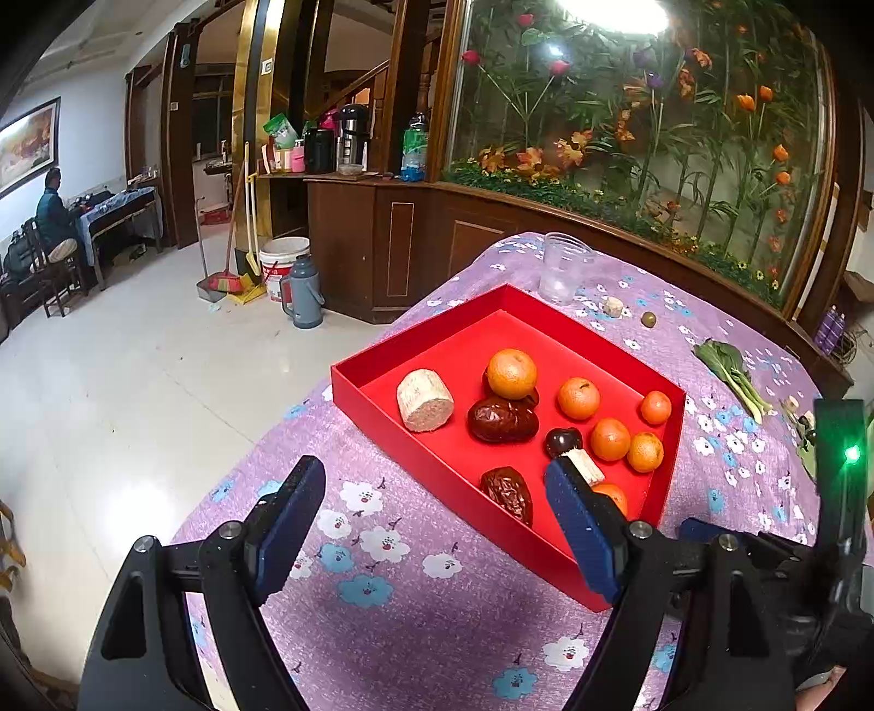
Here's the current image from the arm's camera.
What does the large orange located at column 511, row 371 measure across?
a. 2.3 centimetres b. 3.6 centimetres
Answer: b. 3.6 centimetres
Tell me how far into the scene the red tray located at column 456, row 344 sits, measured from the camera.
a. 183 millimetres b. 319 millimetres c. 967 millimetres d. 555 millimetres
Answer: b. 319 millimetres
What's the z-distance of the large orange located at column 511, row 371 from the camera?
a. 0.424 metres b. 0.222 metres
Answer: b. 0.222 metres
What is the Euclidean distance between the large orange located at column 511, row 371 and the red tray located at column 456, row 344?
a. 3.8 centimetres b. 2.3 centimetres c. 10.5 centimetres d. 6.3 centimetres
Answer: c. 10.5 centimetres
